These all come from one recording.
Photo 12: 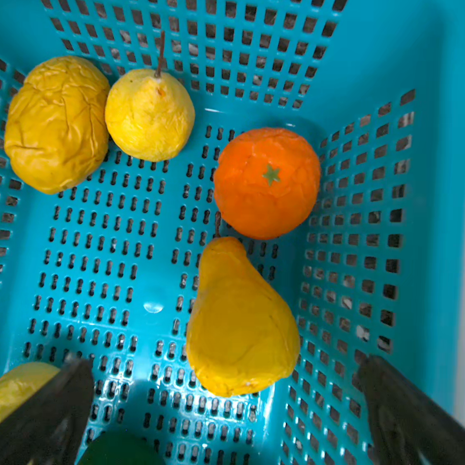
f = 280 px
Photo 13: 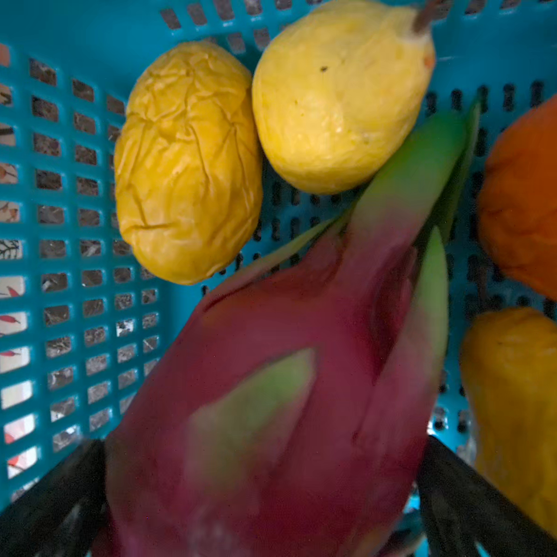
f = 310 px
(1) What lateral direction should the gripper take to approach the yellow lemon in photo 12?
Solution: Left
